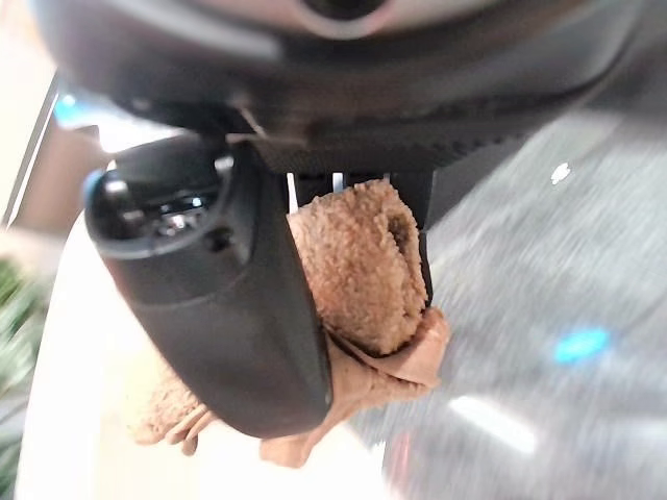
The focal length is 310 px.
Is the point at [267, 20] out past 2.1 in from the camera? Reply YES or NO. NO.
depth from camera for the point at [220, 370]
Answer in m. 0.072
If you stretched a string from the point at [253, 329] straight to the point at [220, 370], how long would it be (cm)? 1.5
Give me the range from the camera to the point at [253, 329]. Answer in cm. 6.6
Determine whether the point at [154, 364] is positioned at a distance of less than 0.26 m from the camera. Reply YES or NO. YES.
